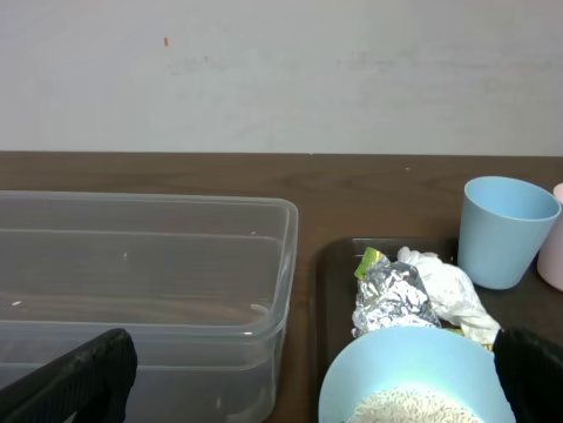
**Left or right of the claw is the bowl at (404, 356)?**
Right.

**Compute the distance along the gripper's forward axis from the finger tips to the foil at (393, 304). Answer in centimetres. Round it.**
16 cm.

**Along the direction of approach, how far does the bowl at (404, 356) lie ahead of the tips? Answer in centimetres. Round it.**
11 cm.

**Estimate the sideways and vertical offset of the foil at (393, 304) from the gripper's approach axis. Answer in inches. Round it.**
2 in right, 5 in down.

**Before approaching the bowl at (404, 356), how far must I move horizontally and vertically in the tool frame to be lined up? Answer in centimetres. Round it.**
6 cm right, 12 cm down.

